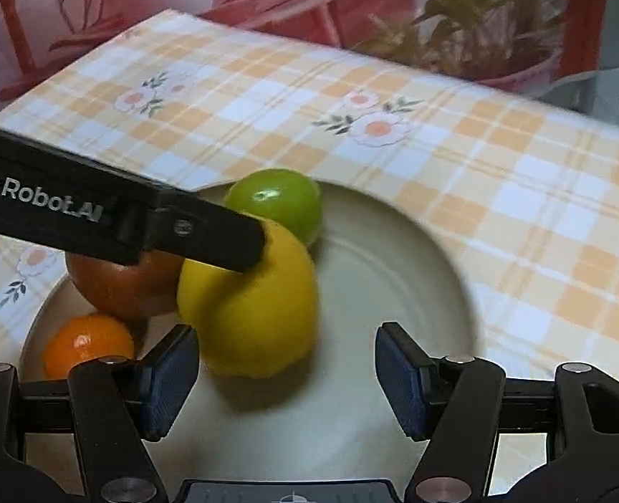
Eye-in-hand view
the lemon near column 255, row 311 depth estimate ... 0.184 meters
the plate near column 405, row 254 camera distance ... 0.232 meters
3D dist the plate near column 405, row 254 to the apple near column 126, row 282 ... 0.120 meters
camera depth of the apple near column 126, row 282 ... 0.215 meters
the lime near column 276, row 203 minus the point at column 167, row 393 depth ... 0.125 meters
nearer to lens (the point at column 163, row 382 / the point at column 8, row 247) ... The point at column 163, row 382
the point at column 11, row 11 depth from viewpoint ... 0.525 meters
